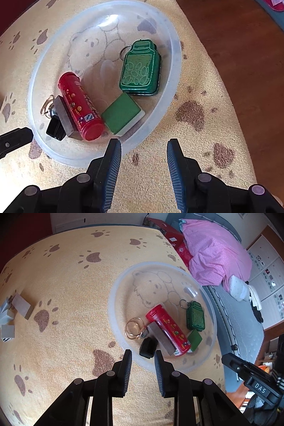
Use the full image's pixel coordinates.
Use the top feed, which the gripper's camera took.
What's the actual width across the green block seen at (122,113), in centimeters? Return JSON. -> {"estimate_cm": 4}
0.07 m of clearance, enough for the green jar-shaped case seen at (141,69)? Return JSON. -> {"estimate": true}
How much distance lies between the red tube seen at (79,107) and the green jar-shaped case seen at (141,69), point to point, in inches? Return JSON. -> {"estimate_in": 3}
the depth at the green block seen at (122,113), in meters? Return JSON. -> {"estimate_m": 0.19}
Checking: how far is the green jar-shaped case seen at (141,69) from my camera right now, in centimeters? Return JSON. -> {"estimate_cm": 19}
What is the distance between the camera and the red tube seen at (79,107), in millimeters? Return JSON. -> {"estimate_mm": 189}
